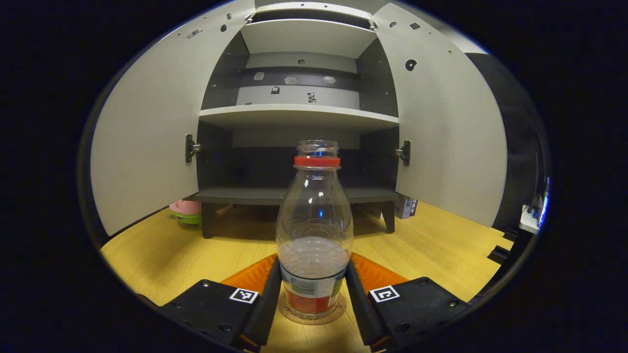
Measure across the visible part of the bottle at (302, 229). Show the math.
Physical span ≈ 5.4 cm
Endpoints: (275, 229), (353, 229)
Span in pixels = 353 - 275 = 78 px
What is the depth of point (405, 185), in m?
0.30
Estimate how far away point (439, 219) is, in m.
0.39
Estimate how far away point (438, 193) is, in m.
0.21
